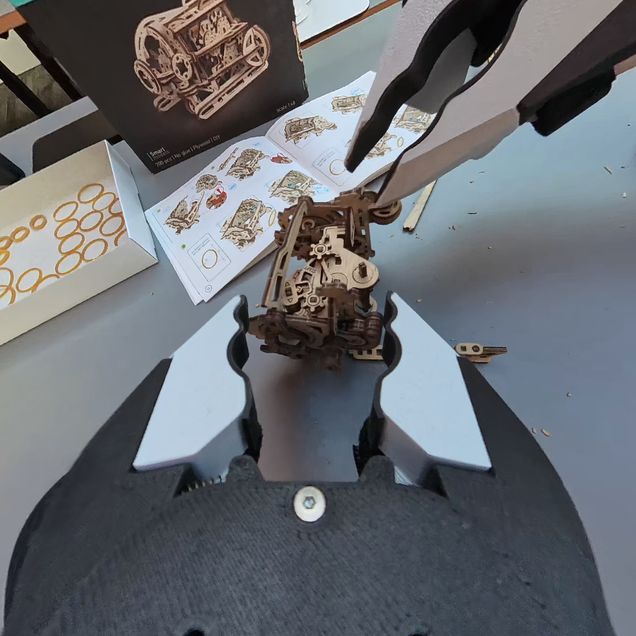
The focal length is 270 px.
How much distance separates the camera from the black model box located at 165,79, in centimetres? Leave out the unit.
24.1
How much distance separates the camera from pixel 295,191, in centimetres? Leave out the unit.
23.0
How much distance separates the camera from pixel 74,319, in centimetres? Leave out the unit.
23.2
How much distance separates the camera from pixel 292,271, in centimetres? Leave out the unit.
21.4
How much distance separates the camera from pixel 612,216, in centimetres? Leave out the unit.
18.6
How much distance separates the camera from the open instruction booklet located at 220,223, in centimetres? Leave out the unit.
23.8
